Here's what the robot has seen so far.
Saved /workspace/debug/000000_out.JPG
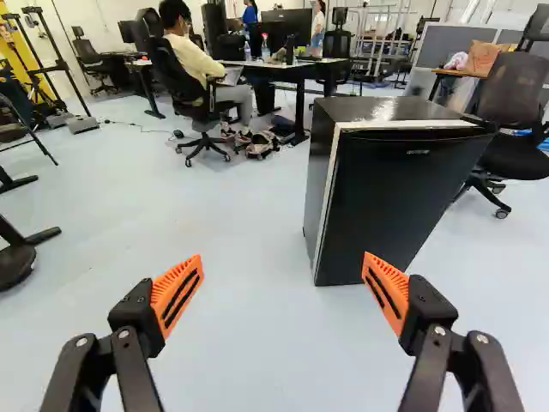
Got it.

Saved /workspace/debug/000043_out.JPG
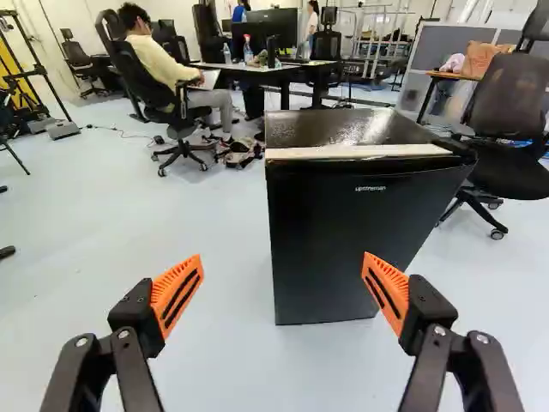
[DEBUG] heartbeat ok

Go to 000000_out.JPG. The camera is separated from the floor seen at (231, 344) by eighty-six centimetres.
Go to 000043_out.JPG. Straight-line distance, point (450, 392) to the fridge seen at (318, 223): eighty-seven centimetres.
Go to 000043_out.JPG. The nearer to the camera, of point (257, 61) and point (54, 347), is point (54, 347).
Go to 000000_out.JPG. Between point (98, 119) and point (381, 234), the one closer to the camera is point (381, 234).
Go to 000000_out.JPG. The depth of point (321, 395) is seventy-three centimetres.
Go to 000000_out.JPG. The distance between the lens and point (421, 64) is three hundred three centimetres.
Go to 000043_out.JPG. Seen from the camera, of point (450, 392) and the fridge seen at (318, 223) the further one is point (450, 392).
